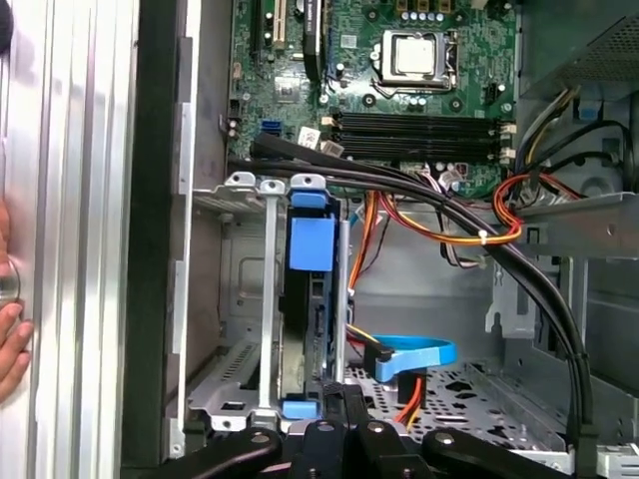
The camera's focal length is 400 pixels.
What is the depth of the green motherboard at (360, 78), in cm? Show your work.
Actual size ~ 24.3 cm
Edge pixels: (232, 78), (515, 78)
Apparent size = 515 - 232 = 283 px
Distance = focal length * actual size / apparent size = 400 * 24.3 / 283 = 34.3 cm
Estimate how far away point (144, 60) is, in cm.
18.1
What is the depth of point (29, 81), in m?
0.359
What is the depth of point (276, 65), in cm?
33.6
